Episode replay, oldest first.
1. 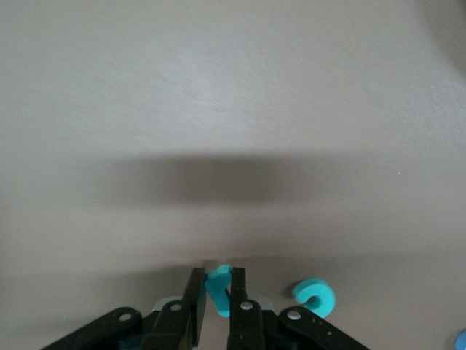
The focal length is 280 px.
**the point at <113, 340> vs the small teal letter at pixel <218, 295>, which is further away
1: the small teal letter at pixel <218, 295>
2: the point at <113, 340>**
1

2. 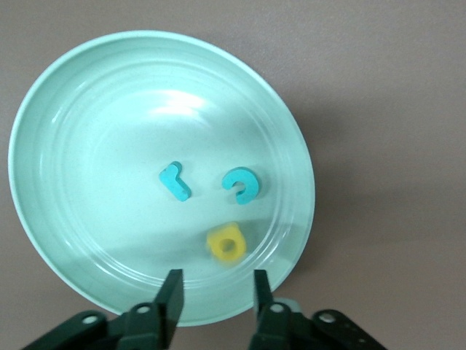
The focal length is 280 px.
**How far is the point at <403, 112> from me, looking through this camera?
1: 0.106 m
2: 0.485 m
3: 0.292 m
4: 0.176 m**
4

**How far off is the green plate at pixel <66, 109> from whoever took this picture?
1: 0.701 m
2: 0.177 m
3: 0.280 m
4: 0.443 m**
2

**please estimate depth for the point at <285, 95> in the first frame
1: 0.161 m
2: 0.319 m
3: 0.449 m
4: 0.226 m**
1

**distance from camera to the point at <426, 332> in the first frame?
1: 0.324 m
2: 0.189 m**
2

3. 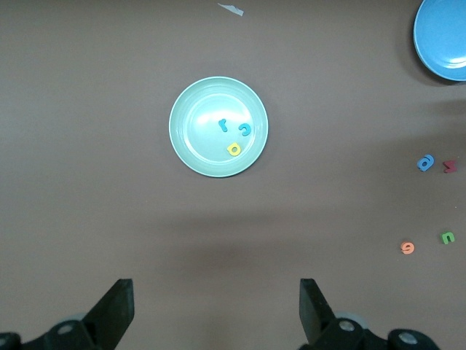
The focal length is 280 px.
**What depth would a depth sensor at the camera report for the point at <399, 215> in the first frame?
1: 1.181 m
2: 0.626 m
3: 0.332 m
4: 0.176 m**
4

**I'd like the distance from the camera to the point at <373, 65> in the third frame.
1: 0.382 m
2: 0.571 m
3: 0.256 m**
2

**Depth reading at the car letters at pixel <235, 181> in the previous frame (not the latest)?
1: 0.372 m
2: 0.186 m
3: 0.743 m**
2

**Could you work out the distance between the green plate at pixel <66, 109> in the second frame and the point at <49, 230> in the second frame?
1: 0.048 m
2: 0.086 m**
2

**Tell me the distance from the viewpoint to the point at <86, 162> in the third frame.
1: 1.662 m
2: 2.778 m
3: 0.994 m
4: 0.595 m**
4

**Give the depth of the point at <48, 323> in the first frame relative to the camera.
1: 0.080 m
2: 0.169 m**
2

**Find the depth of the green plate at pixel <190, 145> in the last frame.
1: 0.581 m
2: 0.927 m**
1

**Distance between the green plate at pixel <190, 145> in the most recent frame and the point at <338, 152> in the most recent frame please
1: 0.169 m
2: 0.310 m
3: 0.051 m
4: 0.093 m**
2

